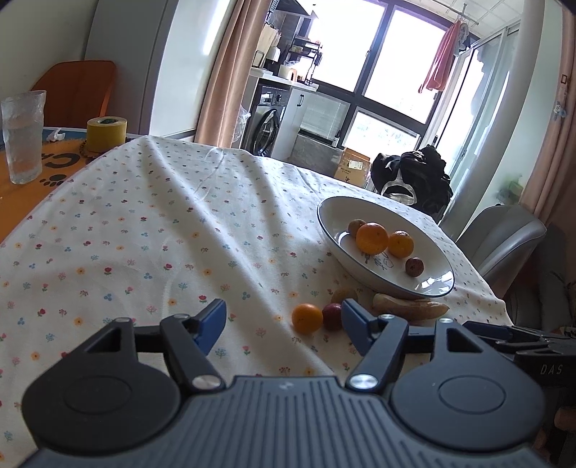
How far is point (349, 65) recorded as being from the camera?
7.849 feet

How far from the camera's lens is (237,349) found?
0.188m

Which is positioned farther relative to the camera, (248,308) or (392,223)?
(392,223)

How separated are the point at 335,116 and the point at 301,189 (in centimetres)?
263.0

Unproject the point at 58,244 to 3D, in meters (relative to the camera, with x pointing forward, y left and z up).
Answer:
(0.191, 0.220, -0.004)

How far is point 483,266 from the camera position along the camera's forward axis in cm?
88.7

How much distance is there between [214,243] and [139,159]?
9.69 inches

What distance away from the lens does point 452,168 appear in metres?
1.428

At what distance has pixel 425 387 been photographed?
5.1 cm

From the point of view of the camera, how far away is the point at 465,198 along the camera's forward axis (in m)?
1.175

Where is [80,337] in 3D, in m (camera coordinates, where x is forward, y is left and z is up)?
(0.142, 0.147, -0.071)

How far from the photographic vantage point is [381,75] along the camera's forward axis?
7.502 feet

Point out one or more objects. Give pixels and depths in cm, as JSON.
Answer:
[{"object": "grey chair", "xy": [504, 234], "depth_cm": 91.9}, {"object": "dark red fruit", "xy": [332, 316], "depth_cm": 22.5}, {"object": "small orange", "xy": [307, 318], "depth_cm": 21.2}]

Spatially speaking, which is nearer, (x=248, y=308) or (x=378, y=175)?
(x=248, y=308)

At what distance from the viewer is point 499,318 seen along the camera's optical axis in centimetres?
32.9

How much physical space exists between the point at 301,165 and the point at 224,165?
258.9 centimetres

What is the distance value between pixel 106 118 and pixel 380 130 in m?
2.801

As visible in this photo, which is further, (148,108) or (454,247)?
(148,108)
